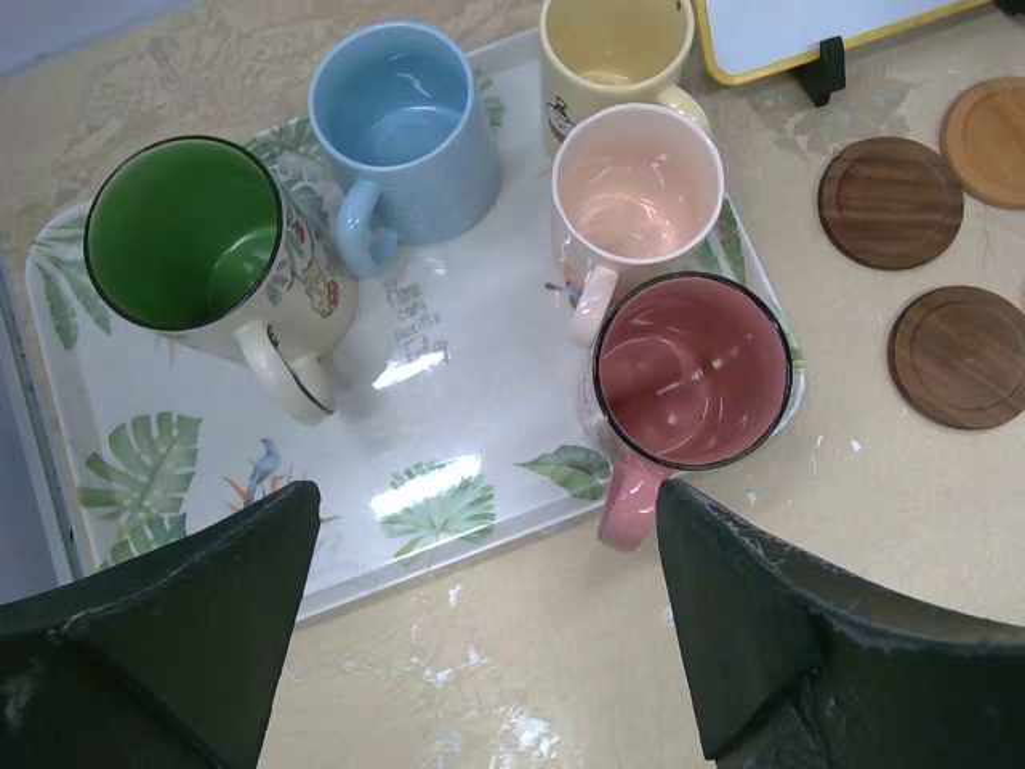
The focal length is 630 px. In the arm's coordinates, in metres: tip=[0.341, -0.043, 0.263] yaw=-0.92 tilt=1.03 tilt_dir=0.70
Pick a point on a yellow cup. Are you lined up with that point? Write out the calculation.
Yellow cup: pixel (614, 52)
Where the gripper would land if lowered vertically: (535, 506)
Offset right in the picture ≈ 0.052 m
Offset up in the picture ≈ 0.278 m
Picture right, in the arm's axes = (cos(yaw), sin(yaw)) = (cos(-0.92), sin(-0.92)) = (0.606, -0.796)
Picture up, in the arm's axes = (-sin(yaw), cos(yaw)) = (0.796, 0.606)
Move = offset right × picture right + offset up × picture up = 0.052 × (0.606, -0.796) + 0.278 × (0.796, 0.606) = (0.253, 0.127) m
New position = tip + move = (0.341, -0.043) + (0.253, 0.127) = (0.594, 0.084) m
Distance to move = √(0.253² + 0.127²) = 0.283 m
Lined up (within 0.02 m)? 0.283 ≥ 0.02, so no
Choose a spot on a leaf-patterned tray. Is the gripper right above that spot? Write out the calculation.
Leaf-patterned tray: pixel (454, 452)
Where the gripper would land if lowered vertically: (535, 506)
Offset right in the picture ≈ -0.050 m
Offset up in the picture ≈ 0.033 m
Picture right, in the arm's axes = (cos(yaw), sin(yaw)) = (cos(-0.92), sin(-0.92)) = (0.606, -0.796)
Picture up, in the arm's axes = (-sin(yaw), cos(yaw)) = (0.796, 0.606)
Move = offset right × picture right + offset up × picture up = -0.050 × (0.606, -0.796) + 0.033 × (0.796, 0.606) = (-0.004, 0.060) m
New position = tip + move = (0.341, -0.043) + (-0.004, 0.060) = (0.337, 0.017) m
Distance to move = √((-0.004)² + 0.060²) = 0.060 m
Lined up (within 0.02 m)? 0.060 ≥ 0.02, so no
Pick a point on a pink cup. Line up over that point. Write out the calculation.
Pink cup: pixel (689, 377)
Where the gripper would land if lowered vertically: (535, 506)
Offset right in the picture ≈ 0.095 m
Offset up in the picture ≈ 0.077 m
Picture right, in the arm's axes = (cos(yaw), sin(yaw)) = (cos(-0.92), sin(-0.92)) = (0.606, -0.796)
Picture up, in the arm's axes = (-sin(yaw), cos(yaw)) = (0.796, 0.606)
Move = offset right × picture right + offset up × picture up = 0.095 × (0.606, -0.796) + 0.077 × (0.796, 0.606) = (0.119, -0.029) m
New position = tip + move = (0.341, -0.043) + (0.119, -0.029) = (0.460, -0.072) m
Distance to move = √(0.119² + (-0.029)²) = 0.122 m
Lined up before the move (within 0.02 m)? 0.122 ≥ 0.02, so no
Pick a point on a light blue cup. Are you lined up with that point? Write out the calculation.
Light blue cup: pixel (401, 124)
Where the gripper would land if lowered vertically: (535, 506)
Offset right in the picture ≈ -0.087 m
Offset up in the picture ≈ 0.250 m
Picture right, in the arm's axes = (cos(yaw), sin(yaw)) = (cos(-0.92), sin(-0.92)) = (0.606, -0.796)
Picture up, in the arm's axes = (-sin(yaw), cos(yaw)) = (0.796, 0.606)
Move = offset right × picture right + offset up × picture up = -0.087 × (0.606, -0.796) + 0.250 × (0.796, 0.606) = (0.146, 0.221) m
New position = tip + move = (0.341, -0.043) + (0.146, 0.221) = (0.487, 0.178) m
Distance to move = √(0.146² + 0.221²) = 0.265 m
Lined up (within 0.02 m)? 0.265 ≥ 0.02, so no
